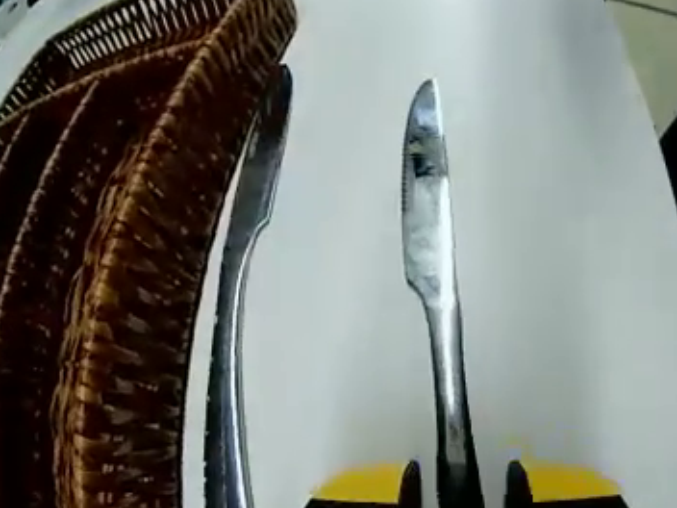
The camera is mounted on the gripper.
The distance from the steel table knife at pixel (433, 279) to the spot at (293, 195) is 6.9 cm.
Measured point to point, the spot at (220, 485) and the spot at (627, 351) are 15.3 cm apart.
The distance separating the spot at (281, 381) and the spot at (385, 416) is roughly 3.8 cm.
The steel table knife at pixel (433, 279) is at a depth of 13.7 cm.
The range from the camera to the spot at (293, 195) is 16.7 cm.
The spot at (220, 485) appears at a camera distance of 12.5 cm.
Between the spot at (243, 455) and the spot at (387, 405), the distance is 5.5 cm.
